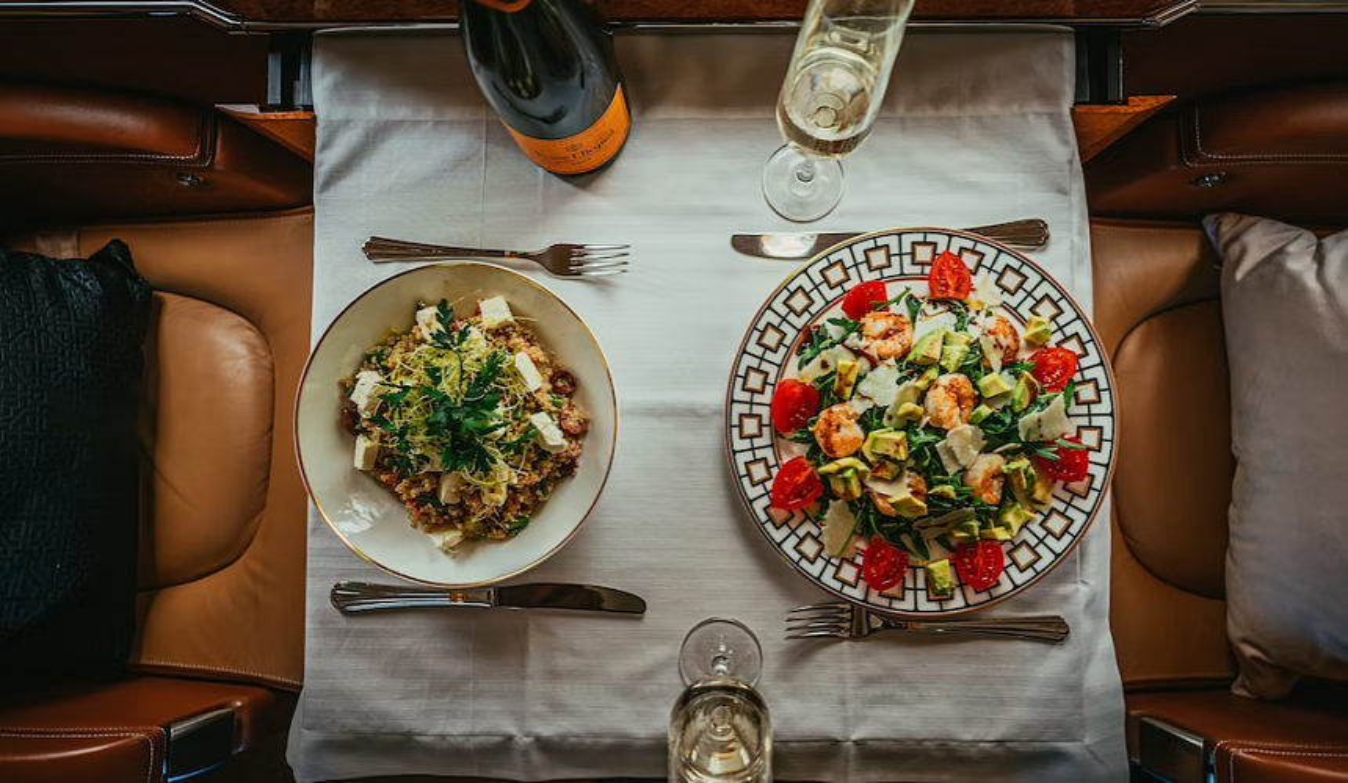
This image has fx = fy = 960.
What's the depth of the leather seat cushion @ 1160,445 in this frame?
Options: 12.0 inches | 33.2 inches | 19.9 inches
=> 33.2 inches
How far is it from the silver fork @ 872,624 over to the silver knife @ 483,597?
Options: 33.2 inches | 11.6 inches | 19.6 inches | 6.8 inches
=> 11.6 inches
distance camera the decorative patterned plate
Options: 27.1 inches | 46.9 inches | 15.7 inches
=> 27.1 inches
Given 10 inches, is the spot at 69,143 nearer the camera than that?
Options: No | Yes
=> No
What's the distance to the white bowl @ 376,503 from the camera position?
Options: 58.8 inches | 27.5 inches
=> 27.5 inches
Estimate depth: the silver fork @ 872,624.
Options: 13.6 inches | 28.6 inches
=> 28.6 inches
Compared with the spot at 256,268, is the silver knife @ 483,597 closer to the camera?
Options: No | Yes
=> Yes
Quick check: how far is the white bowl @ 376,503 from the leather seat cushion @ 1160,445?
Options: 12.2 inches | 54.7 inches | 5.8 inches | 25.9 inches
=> 25.9 inches
